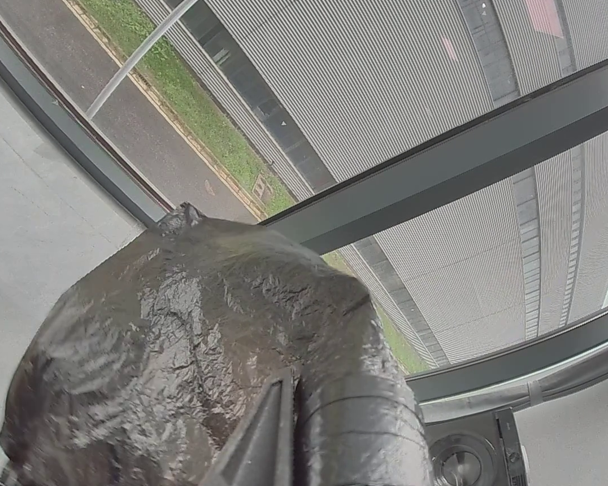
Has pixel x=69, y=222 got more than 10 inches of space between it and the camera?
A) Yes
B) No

A)

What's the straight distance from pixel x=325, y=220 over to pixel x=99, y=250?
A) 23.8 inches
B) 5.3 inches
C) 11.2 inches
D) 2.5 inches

A)

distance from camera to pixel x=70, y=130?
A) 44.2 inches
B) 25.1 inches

B)

